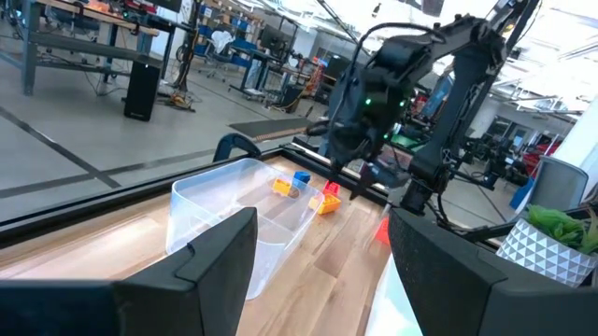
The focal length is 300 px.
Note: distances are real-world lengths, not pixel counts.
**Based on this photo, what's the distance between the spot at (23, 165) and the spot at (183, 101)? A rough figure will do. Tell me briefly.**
Around 2.2m.

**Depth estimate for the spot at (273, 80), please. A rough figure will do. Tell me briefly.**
Maybe 4.8m.

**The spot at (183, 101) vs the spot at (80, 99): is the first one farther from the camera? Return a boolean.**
true

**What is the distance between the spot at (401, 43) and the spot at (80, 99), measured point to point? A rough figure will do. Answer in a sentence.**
The distance is about 3.5m.

